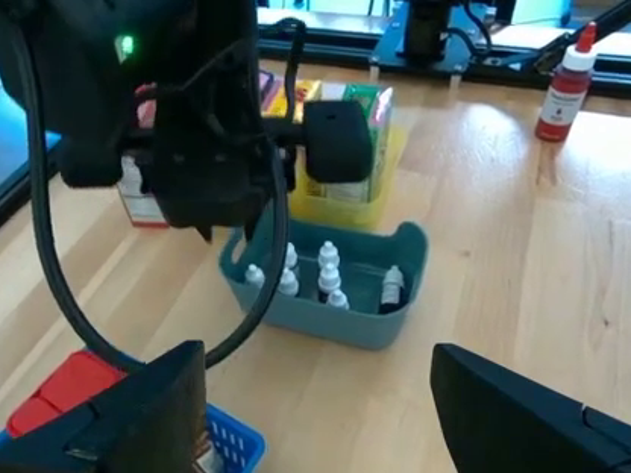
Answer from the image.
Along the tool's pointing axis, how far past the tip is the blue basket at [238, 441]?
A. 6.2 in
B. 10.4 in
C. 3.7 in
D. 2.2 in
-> A
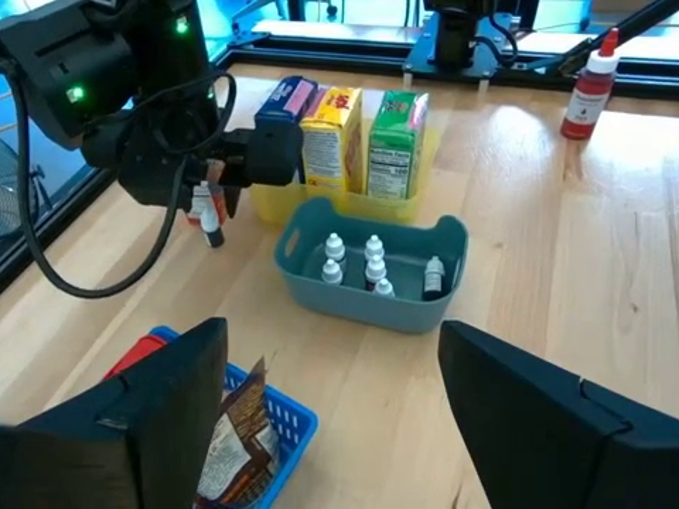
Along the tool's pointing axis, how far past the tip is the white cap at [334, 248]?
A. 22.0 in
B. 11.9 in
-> B
